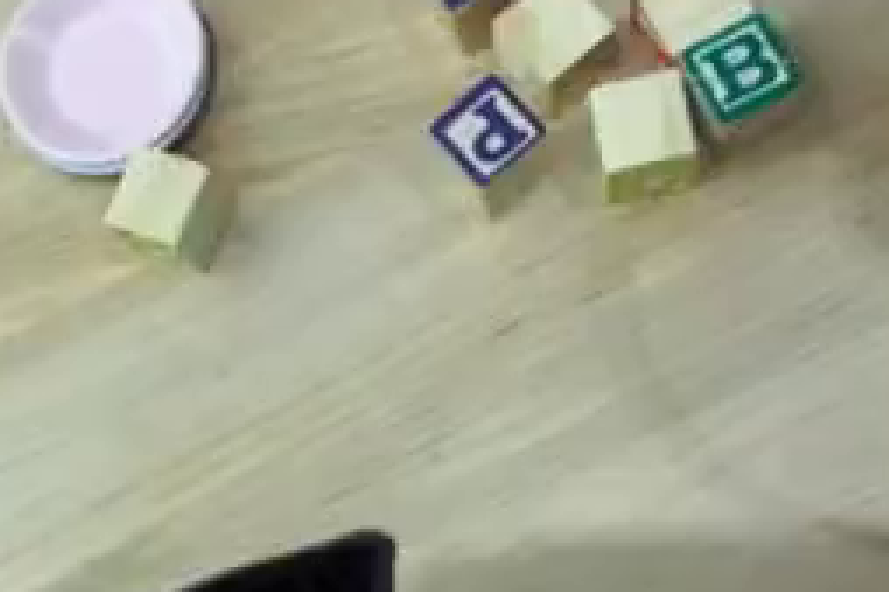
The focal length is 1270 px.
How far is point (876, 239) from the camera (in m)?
0.421
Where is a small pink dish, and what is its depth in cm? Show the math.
Pixel: (106, 54)
Edge pixels: (9, 112), (195, 8)
Size in pixels = √((195 − 9)² + (112 − 8)²) = 213 px
Real size ≈ 8.0 cm
Distance = focal length × real size ÷ size in pixels = 1270 × 8.0 ÷ 213 = 47.7 cm
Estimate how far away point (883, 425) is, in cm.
41.1
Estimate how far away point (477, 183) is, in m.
0.419
